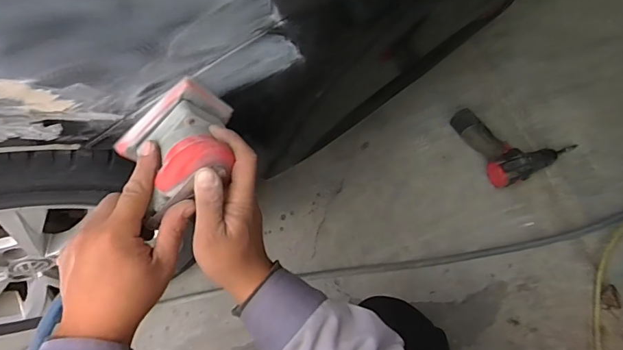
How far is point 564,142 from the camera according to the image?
3.036 ft

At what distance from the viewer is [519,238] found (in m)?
0.89

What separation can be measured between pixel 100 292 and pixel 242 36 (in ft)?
0.84

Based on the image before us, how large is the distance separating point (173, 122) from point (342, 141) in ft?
2.15

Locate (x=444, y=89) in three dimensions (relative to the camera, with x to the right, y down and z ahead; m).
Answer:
(0.323, -0.209, 1.017)

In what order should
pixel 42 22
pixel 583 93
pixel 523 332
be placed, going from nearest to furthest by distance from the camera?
pixel 42 22 → pixel 523 332 → pixel 583 93

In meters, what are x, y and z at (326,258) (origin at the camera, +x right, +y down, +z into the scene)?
(0.032, 0.176, 0.897)

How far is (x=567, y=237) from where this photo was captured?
87.1 centimetres

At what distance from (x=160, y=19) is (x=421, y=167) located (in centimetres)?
72.1

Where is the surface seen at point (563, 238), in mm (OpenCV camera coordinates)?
(523, 132, 874)

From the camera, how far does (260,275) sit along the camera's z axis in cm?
39.7

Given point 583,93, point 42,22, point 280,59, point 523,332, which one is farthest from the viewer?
point 583,93

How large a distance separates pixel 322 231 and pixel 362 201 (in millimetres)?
114

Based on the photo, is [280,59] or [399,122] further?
[399,122]

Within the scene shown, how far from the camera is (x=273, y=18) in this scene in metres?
0.40

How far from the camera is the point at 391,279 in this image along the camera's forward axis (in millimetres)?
849

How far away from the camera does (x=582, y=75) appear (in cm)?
116.5

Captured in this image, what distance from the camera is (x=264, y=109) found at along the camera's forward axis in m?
0.50

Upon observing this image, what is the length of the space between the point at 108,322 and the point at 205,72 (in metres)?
0.23

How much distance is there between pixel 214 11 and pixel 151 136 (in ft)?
0.42

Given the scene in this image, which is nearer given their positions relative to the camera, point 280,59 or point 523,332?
point 280,59

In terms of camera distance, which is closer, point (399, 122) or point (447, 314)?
point (447, 314)

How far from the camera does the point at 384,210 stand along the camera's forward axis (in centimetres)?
92.4
